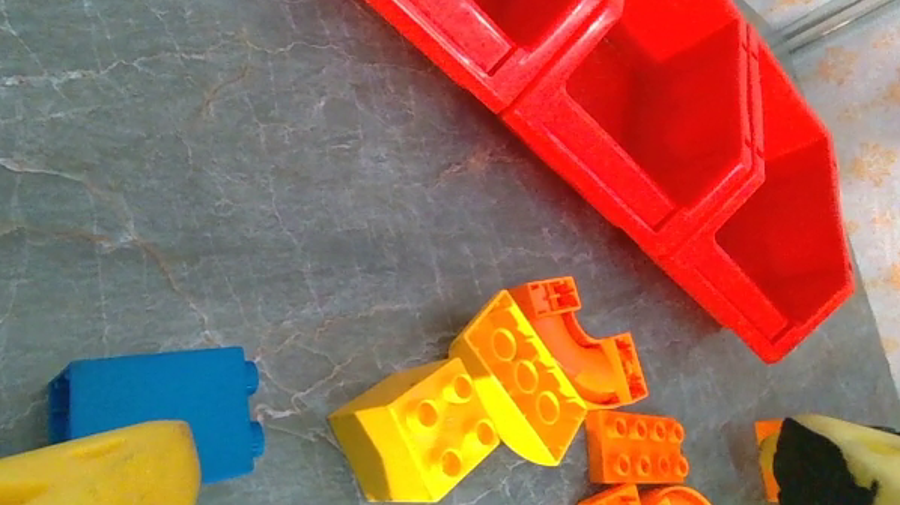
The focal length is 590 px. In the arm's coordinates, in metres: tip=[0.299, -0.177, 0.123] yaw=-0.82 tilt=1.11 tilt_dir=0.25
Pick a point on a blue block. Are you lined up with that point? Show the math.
Blue block: at (152, 402)
Going straight down, the gripper lands at: (259, 474)
Error right in the image: about -0.029 m
Error up in the image: about 0.014 m
Image right, in the arm's axes = (cos(yaw), sin(yaw)) = (cos(-0.82), sin(-0.82)) = (0.682, -0.731)
Image up, in the arm's axes = (-sin(yaw), cos(yaw)) = (0.731, 0.682)
Move = error right * image right + error up * image up = -0.029 * (0.682, -0.731) + 0.014 * (0.731, 0.682) = (-0.010, 0.031) m
Target = tip + move = (0.299, -0.177) + (-0.010, 0.031) = (0.289, -0.146) m
Distance to move = sqrt((-0.010)^2 + 0.031^2) = 0.033 m
Lined up (within 0.02 m)? 0.033 >= 0.02, so no
